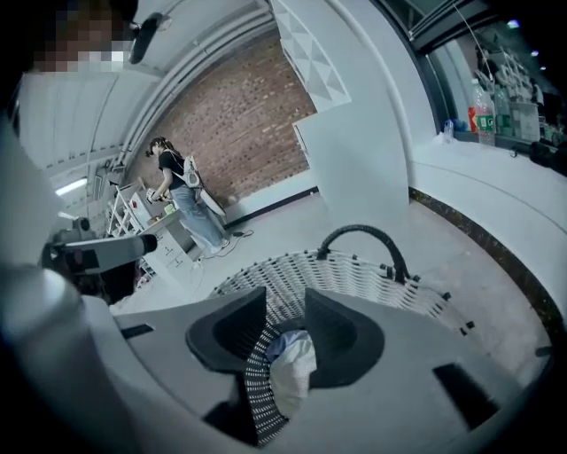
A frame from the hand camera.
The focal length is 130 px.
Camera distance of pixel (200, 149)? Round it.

About 1.7 metres

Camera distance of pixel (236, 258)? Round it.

About 1.3 metres

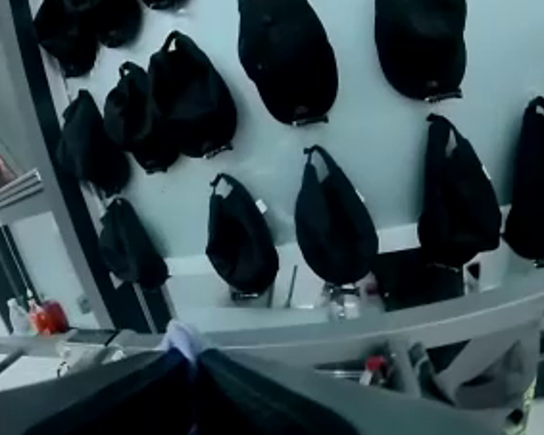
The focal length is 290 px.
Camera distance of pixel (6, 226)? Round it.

About 1.1 metres

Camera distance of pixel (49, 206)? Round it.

About 0.7 metres

